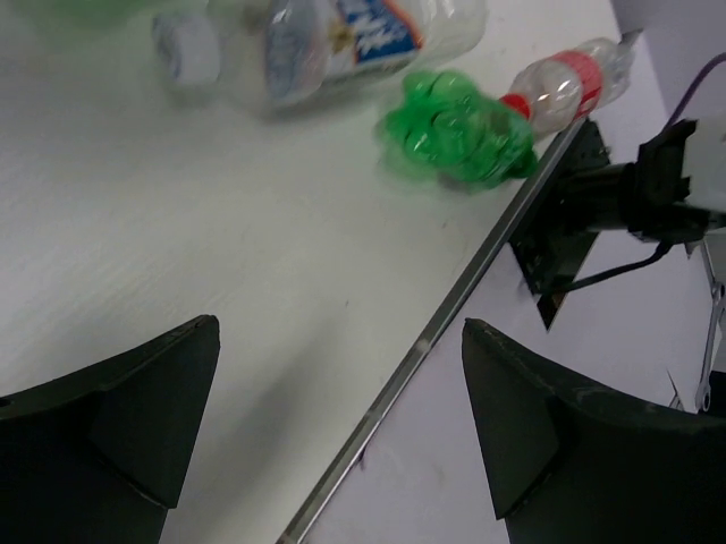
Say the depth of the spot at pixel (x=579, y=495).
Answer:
approximately 7.0 cm
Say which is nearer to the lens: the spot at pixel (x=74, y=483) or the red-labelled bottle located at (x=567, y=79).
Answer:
the spot at pixel (x=74, y=483)
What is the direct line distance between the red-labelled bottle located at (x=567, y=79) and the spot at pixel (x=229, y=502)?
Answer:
approximately 39.8 cm
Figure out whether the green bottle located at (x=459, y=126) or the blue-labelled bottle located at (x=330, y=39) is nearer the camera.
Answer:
the blue-labelled bottle
